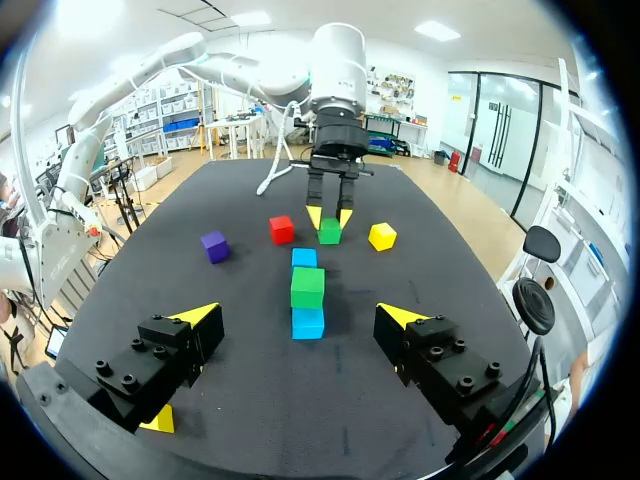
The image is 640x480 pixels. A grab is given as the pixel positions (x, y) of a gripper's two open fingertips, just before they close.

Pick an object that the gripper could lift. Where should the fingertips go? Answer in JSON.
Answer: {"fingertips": [[199, 258], [231, 244]]}

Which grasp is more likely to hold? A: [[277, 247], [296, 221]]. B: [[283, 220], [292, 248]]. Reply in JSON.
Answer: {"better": "B", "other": "blocked"}

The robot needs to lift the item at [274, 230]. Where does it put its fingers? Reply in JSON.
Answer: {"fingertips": [[264, 237], [296, 230]]}

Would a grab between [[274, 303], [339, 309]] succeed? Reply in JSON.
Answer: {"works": true}

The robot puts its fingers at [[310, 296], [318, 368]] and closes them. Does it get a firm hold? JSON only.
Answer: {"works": false, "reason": "finger_hits_object"}

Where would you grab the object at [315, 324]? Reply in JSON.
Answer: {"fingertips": [[280, 305], [332, 306]]}

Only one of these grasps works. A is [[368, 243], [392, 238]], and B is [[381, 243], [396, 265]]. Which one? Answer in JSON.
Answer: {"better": "A", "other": "finger_hits_object"}

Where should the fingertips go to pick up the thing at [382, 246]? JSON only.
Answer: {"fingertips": [[363, 242], [397, 238]]}

